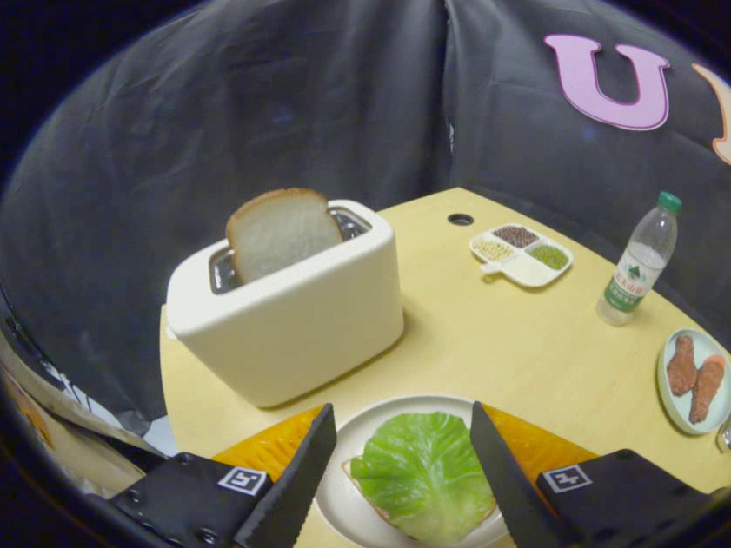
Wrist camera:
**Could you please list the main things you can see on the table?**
There is a toaster with bread in it, a plate with a lettuce leaf on bread, a divided dish of beans or grains, a clear bottle with a green cap, and a dish of brown, meat-like pieces.

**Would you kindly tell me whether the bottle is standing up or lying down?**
It is standing upright.

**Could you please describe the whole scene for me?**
A gripper with black and orange fingers reaches over a pale yellow table set with food and a white toaster. A green leaf rests on bread on the plate between the fingers, and other dishes and a bottle sit to the right. Dark fabric hangs behind the table, with colourful letter shapes at the upper right.

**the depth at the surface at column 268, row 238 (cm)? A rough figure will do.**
21 cm

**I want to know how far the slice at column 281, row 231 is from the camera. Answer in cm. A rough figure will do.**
21 cm

